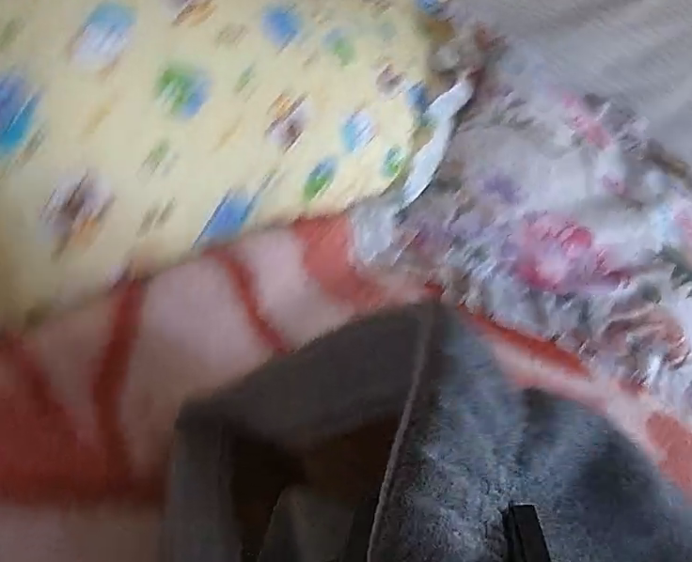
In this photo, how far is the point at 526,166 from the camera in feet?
1.47

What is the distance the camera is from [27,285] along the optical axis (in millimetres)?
210

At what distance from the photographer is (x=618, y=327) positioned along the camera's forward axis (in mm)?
458

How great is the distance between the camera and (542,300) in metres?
0.45

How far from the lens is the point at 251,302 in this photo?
1.027ft

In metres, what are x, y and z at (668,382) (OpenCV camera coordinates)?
(0.286, 0.085, 0.454)

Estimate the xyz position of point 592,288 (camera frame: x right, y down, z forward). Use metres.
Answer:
(0.204, 0.002, 0.452)

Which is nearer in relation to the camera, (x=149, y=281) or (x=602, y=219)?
(x=149, y=281)

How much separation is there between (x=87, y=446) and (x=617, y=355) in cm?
40.3

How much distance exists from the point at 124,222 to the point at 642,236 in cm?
42.5

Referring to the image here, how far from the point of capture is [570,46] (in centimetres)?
54.7

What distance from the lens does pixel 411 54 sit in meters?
0.43

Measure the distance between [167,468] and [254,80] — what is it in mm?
188

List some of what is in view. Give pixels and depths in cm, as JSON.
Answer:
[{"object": "yellow printed pillow", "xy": [129, 87], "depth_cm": 22.7}, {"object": "floral cloth", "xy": [580, 247], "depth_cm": 44.9}]

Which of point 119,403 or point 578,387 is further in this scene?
point 578,387

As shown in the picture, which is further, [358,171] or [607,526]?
[358,171]

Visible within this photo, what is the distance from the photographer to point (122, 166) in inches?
9.07

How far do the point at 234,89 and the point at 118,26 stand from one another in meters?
0.07
